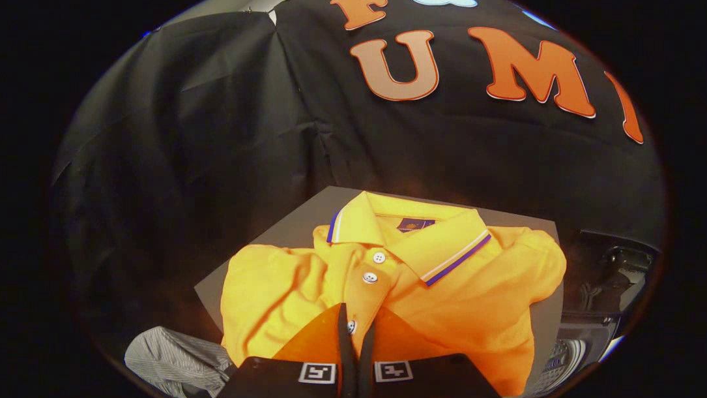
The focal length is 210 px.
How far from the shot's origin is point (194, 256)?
0.683 metres

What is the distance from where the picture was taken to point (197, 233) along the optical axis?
27.29 inches

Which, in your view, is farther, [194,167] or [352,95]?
[352,95]

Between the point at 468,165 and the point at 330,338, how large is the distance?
0.745 m

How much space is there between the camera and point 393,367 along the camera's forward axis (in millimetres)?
56

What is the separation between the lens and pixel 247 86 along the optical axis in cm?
72.0

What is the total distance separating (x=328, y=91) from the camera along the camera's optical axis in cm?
83.8

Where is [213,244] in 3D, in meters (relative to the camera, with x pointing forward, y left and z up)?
(0.757, 0.604, -0.204)

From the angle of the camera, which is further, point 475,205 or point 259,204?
point 259,204

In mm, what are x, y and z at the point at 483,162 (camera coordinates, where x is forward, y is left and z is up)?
(622, -438, 156)

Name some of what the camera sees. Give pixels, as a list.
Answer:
- striped garment [171,363]
- orange polo shirt [455,291]
- grey bench [300,216]
- washing machine [605,284]

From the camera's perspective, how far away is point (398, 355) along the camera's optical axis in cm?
7.1

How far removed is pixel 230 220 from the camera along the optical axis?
0.814m

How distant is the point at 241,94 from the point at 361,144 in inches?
23.47

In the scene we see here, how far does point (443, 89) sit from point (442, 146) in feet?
0.785

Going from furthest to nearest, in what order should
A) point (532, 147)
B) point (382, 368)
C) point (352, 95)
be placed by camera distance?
point (352, 95)
point (532, 147)
point (382, 368)

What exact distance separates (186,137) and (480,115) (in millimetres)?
1027

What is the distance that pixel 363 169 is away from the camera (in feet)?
3.219
